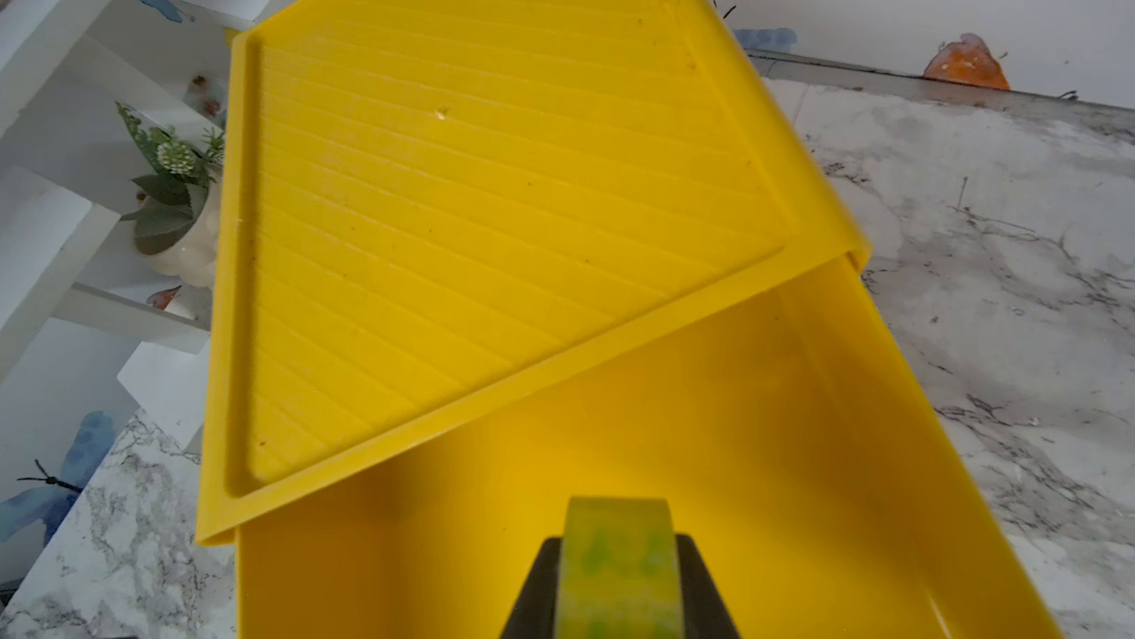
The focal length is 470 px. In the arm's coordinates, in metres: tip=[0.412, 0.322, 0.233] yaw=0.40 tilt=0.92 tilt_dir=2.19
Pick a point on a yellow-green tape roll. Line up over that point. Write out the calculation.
Yellow-green tape roll: pixel (616, 615)
Where the gripper would land: (607, 568)
Offset right in the image ~ 0.009 m
Offset up in the image ~ -0.004 m
Image right, in the arm's axes = (cos(yaw), sin(yaw)) = (cos(0.40), sin(0.40)) = (0.921, 0.389)
Image up, in the arm's axes = (-sin(yaw), cos(yaw)) = (-0.389, 0.921)
Move = offset right * image right + offset up * image up = 0.009 * (0.921, 0.389) + (-0.004) * (-0.389, 0.921) = (0.010, 0.000) m
Goal = tip + move = (0.412, 0.322) + (0.010, 0.000) = (0.422, 0.322) m
Length of the move = sqrt(0.010**2 + 0.000**2) = 0.010 m
Lined up to begin with (within 0.02 m)? 0.010 < 0.02, so yes
